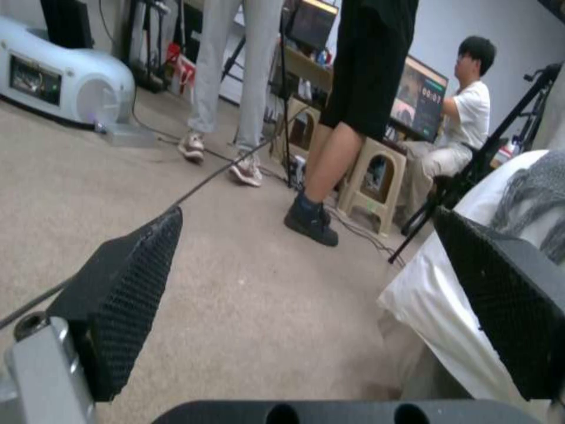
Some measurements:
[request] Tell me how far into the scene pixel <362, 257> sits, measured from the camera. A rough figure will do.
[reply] 134 centimeters
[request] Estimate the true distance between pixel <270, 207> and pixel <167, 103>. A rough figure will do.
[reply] 132 centimeters
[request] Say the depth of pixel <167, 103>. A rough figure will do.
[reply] 216 centimeters
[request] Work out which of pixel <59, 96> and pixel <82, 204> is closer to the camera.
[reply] pixel <82, 204>
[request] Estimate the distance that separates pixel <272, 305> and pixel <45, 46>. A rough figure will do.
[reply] 113 centimeters
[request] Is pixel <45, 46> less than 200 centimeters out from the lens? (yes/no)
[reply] yes
